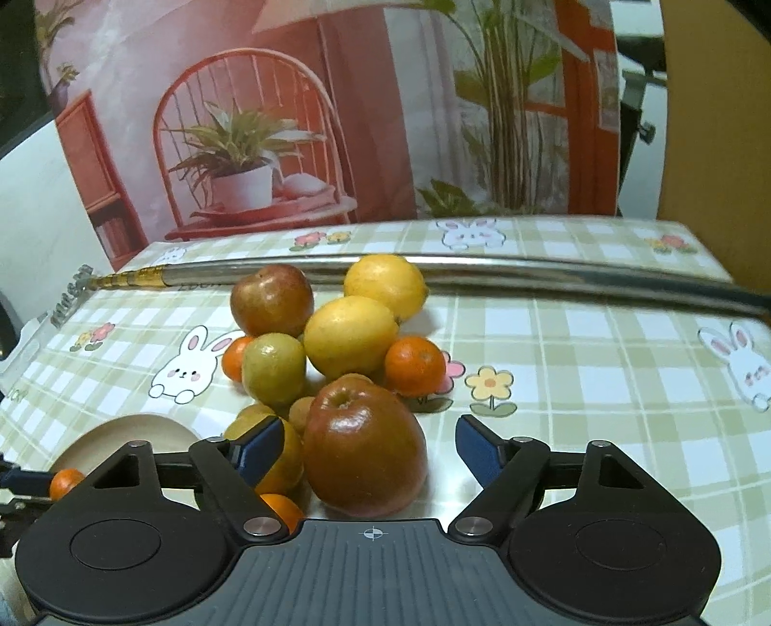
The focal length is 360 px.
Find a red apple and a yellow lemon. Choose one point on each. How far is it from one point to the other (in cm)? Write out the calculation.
Red apple: pixel (365, 457), depth ≈ 12.7 cm
Yellow lemon: pixel (386, 279), depth ≈ 25.0 cm
Offset across the image ≈ 8.5 cm
Depth offset = 25.0 - 12.7 = 12.3 cm
Straight-line distance = √(offset across the image² + depth offset²) = √(8.5² + 12.3²) = 15.0 cm
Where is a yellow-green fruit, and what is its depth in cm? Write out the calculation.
Position in the image: (274, 359)
Edges: (271, 405), (276, 333)
Span in the image = √((276 - 271)² + (405 - 333)²) = 72 px
Real span ≈ 4.6 cm
Depth = focal length · real span / span in the image = 360 · 4.6 / 72 = 23.0 cm
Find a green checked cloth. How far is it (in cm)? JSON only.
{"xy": [675, 387], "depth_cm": 17.8}
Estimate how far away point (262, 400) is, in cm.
22.1
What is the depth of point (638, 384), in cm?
19.0
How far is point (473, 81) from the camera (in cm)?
45.4
